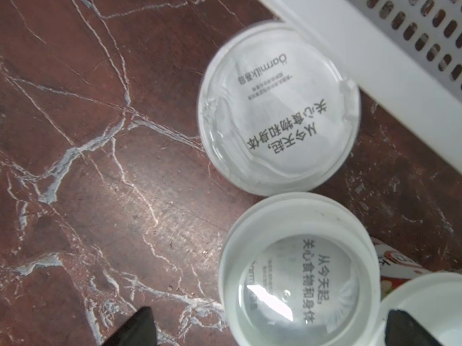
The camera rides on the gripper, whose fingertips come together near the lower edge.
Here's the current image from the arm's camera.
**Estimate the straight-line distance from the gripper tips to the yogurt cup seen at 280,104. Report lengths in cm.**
8.2cm

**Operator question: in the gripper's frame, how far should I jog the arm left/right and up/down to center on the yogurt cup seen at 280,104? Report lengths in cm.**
right by 0.4cm / up by 5.6cm

